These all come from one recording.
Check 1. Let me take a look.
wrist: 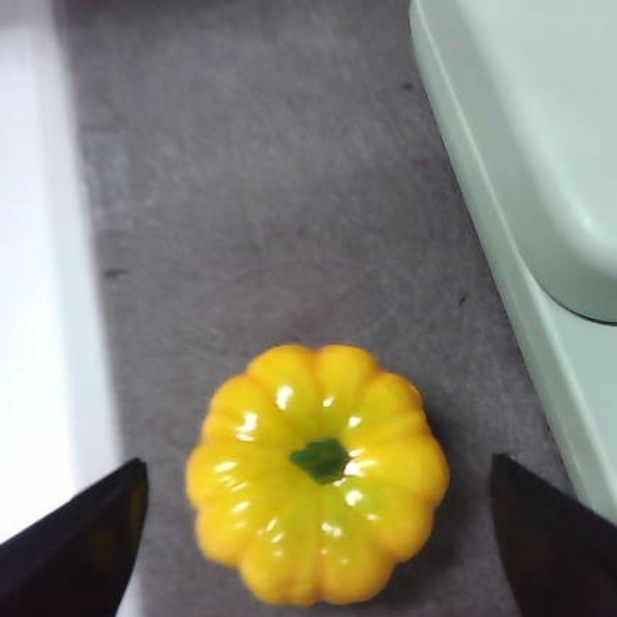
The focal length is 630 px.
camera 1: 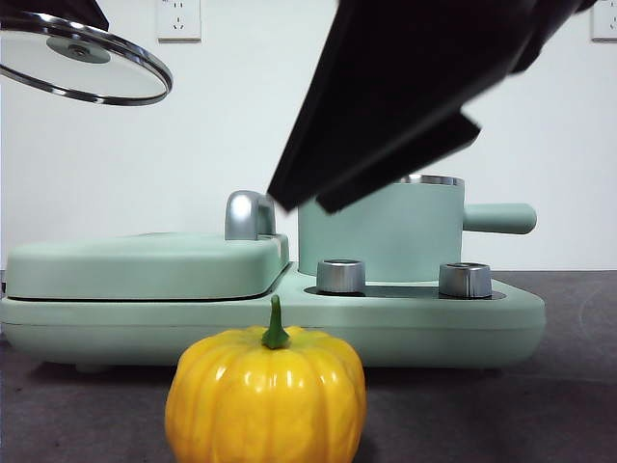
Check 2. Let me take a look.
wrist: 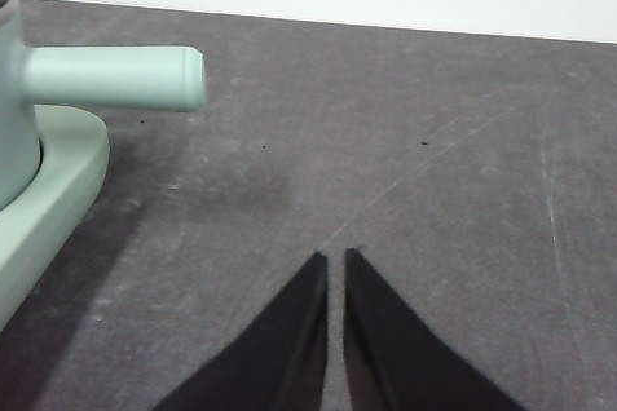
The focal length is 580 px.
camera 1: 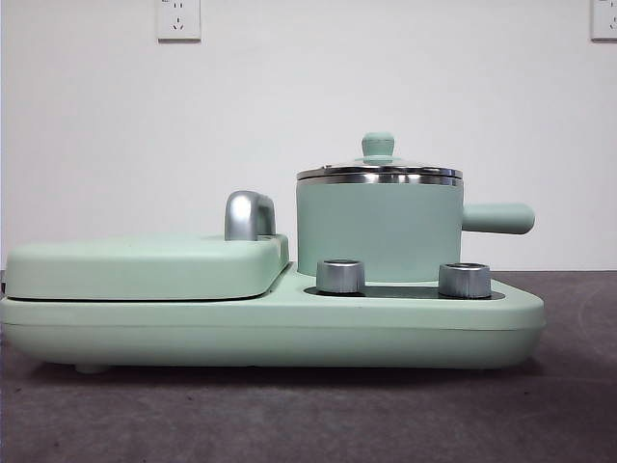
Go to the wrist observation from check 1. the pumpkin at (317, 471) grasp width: 75 millimeters
